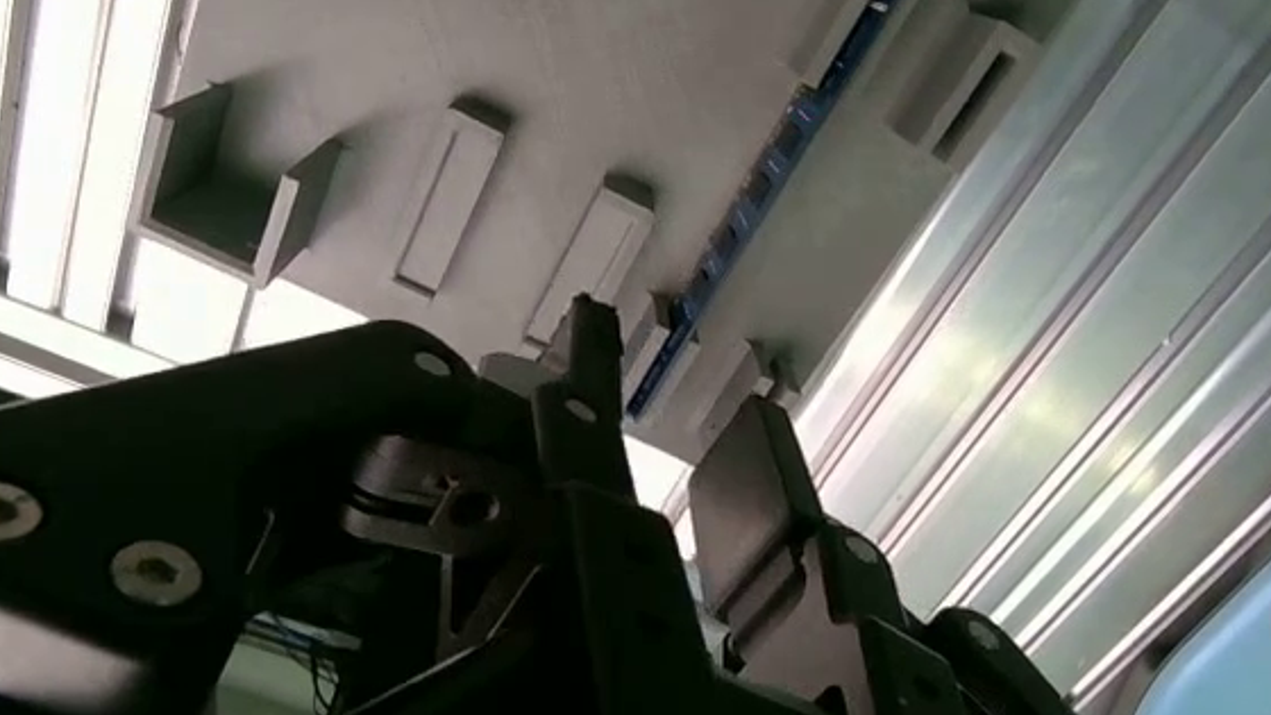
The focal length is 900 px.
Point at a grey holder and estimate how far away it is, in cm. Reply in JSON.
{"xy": [246, 225], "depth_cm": 25.5}
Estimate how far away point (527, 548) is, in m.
0.10
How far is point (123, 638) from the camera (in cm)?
6.4
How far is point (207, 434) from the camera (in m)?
0.09
